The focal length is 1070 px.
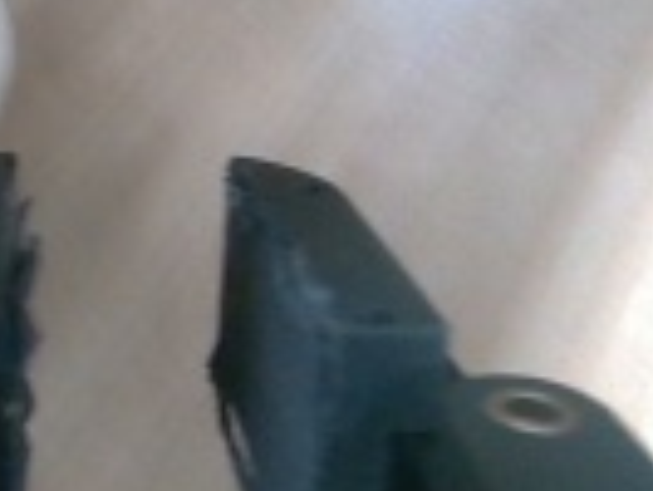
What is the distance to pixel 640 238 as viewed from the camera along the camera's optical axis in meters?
0.167

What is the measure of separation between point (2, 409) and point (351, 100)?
105 millimetres

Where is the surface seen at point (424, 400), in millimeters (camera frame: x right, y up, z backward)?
(7, -12, -85)

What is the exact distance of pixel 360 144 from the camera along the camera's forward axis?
17.1 centimetres

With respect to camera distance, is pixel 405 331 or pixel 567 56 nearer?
pixel 405 331

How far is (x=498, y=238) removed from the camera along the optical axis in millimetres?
166

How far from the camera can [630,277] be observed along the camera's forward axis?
16.5cm

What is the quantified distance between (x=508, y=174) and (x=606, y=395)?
0.035 m

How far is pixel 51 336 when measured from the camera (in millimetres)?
158

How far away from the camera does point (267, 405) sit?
0.317 feet

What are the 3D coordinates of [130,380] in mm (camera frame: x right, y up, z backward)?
(-29, -20, -156)

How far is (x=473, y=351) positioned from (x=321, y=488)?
7.7 centimetres

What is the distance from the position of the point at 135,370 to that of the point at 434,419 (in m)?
0.083

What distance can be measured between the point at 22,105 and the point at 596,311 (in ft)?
0.303

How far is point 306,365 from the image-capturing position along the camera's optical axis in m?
0.086

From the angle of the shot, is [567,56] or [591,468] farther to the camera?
[567,56]

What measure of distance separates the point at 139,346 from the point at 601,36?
8.5 centimetres

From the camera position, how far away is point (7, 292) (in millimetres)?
84

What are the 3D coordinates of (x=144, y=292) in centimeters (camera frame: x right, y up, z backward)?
(-2.8, -0.7, -16.1)

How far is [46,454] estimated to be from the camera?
152 millimetres
